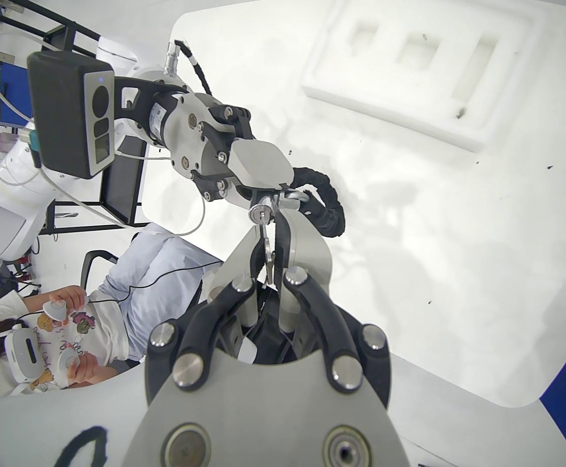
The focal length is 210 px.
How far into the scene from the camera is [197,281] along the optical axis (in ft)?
2.599

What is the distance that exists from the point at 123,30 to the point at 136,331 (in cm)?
228.1

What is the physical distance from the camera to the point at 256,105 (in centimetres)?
46.2

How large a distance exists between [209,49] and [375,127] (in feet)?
1.493

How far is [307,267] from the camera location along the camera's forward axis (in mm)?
96

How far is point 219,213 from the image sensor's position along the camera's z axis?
53.1 cm

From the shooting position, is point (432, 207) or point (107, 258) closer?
point (432, 207)

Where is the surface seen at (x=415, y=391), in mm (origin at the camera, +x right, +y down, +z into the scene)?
(642, 753, 895)

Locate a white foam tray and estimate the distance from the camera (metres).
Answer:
(420,67), 0.295 metres

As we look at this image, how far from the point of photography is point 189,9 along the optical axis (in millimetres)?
1256

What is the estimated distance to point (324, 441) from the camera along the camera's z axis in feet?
0.149

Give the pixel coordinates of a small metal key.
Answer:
[268, 249]

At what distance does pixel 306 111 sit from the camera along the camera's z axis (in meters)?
0.414

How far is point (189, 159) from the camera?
0.191m

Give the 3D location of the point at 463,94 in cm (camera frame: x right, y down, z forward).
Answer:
(26.8, -18.6, 27.3)

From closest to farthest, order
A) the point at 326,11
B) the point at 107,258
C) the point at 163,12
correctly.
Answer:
the point at 326,11, the point at 107,258, the point at 163,12

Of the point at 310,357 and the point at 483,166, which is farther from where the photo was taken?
the point at 483,166

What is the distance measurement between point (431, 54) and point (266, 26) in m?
0.340

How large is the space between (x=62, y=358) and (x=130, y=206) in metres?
0.692
